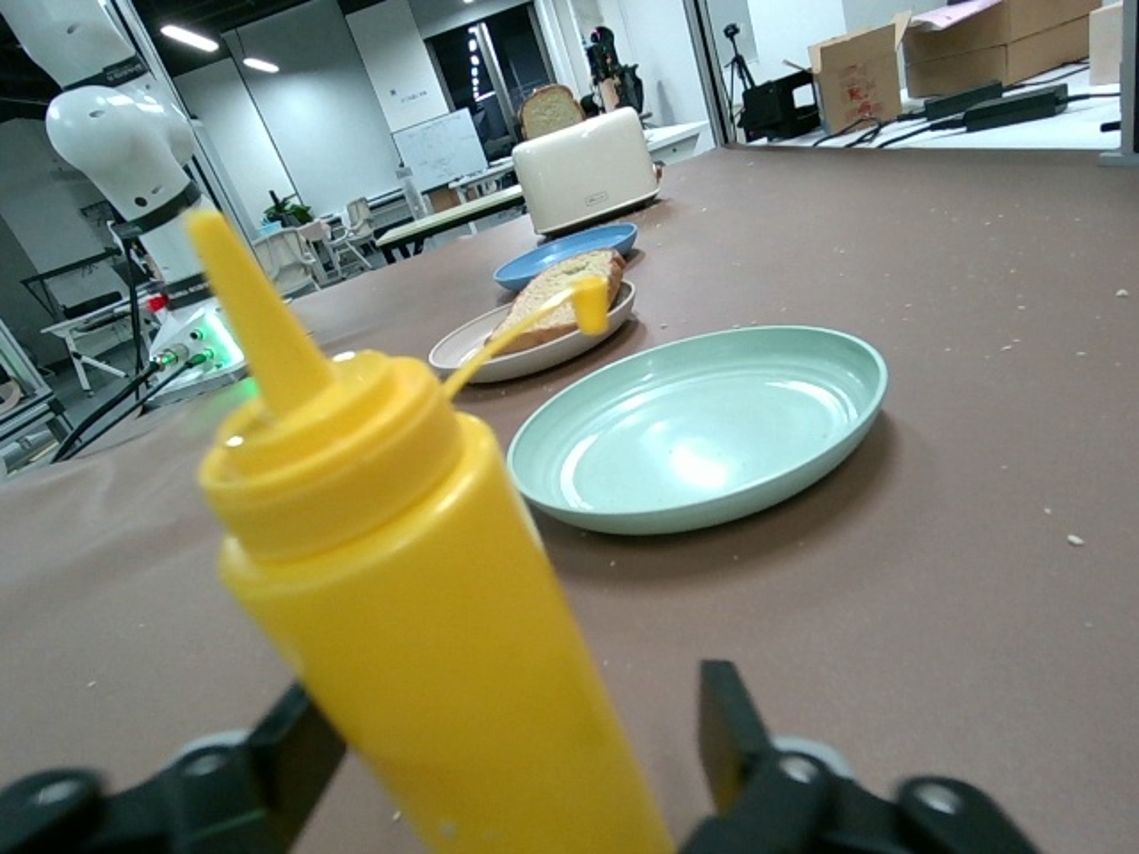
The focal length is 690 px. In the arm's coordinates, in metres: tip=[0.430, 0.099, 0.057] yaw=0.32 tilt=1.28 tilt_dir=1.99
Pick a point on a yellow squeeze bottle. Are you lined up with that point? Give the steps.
Yellow squeeze bottle: pixel (381, 550)
Spot straight below the gripper: (609, 846)
Offset right in the picture ~ 0.007 m (as if seen from straight overhead; perspective puts the point's pixel left of the landing spot)
Offset up in the picture ~ -0.046 m (as if seen from straight overhead; perspective puts the point's pixel above the landing spot)
Picture right, in the arm's axes = (cos(yaw), sin(yaw)) = (cos(0.32), sin(0.32)) = (0.949, 0.315)
Picture up, in the arm's axes = (-sin(yaw), cos(yaw)) = (-0.315, 0.949)
Move = offset right * picture right + offset up * picture up = 0.007 * (0.949, 0.315) + (-0.046) * (-0.315, 0.949) = (0.021, -0.041) m
Target = tip + move = (0.430, 0.099) + (0.021, -0.041) = (0.451, 0.058) m
Distance to move = sqrt(0.021**2 + (-0.041)**2) = 0.046 m
Lined up (within 0.02 m)? 0.046 >= 0.02, so no
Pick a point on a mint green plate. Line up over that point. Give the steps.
Mint green plate: pixel (698, 431)
Spot straight below the gripper: (609, 846)
Offset right in the picture ~ 0.067 m
Offset up in the picture ~ 0.220 m
Picture right, in the arm's axes = (cos(yaw), sin(yaw)) = (cos(0.32), sin(0.32)) = (0.949, 0.315)
Picture up, in the arm's axes = (-sin(yaw), cos(yaw)) = (-0.315, 0.949)
Move = offset right * picture right + offset up * picture up = 0.067 * (0.949, 0.315) + 0.220 * (-0.315, 0.949) = (-0.006, 0.230) m
Target = tip + move = (0.430, 0.099) + (-0.006, 0.230) = (0.424, 0.329) m
Distance to move = sqrt((-0.006)**2 + 0.230**2) = 0.230 m
Lined up already (within 0.02 m)? 0.230 >= 0.02, so no
